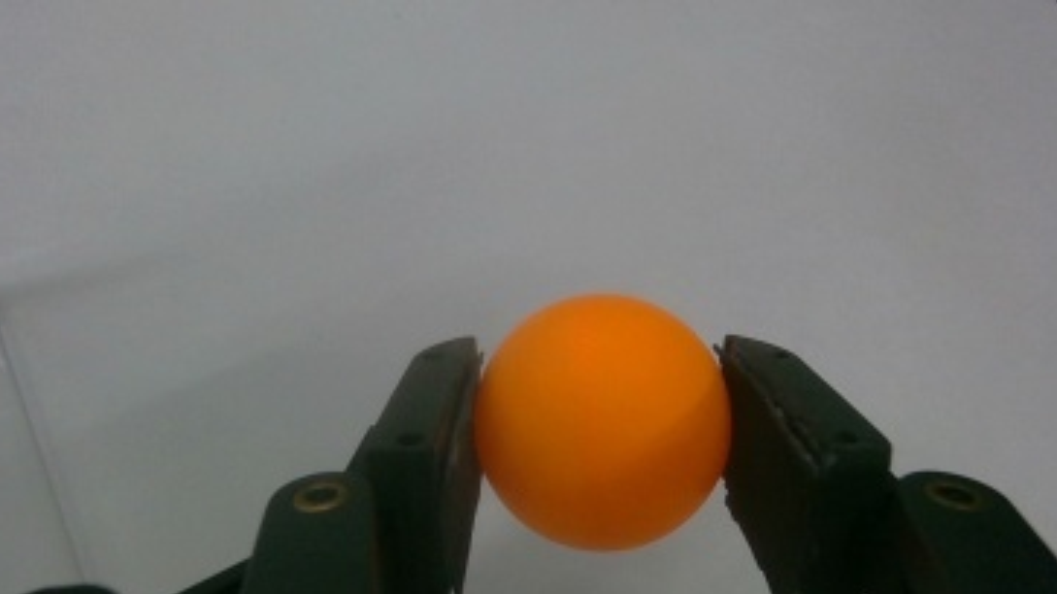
The span of the orange ball located at (601, 403) from edge to edge is 0.034 m.
The orange ball located at (601, 403) sits 0.075 m from the camera.
